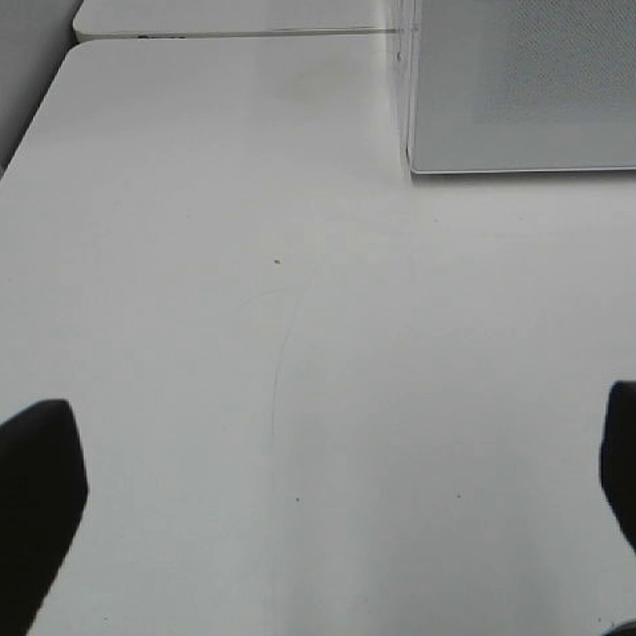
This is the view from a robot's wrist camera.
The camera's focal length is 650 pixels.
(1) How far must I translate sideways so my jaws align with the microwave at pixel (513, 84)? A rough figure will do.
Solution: right: 126 mm
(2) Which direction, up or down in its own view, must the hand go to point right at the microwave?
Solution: up
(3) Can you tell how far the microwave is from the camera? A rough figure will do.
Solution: 468 mm
